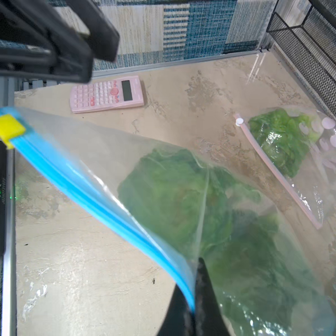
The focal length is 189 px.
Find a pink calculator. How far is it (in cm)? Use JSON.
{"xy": [106, 94], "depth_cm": 42.8}
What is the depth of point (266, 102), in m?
0.510
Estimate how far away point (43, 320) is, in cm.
25.8
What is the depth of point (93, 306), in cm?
27.2
